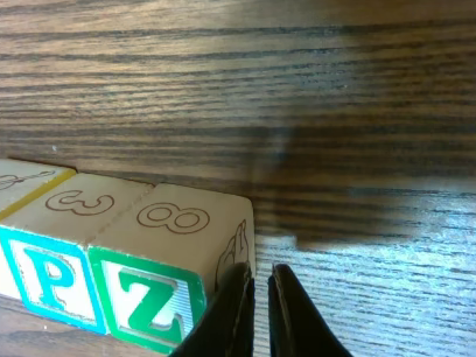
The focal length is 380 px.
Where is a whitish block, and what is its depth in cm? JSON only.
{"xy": [46, 233], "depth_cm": 9.1}
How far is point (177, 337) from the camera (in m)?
0.09
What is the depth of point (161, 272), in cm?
8.1
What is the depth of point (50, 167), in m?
0.12
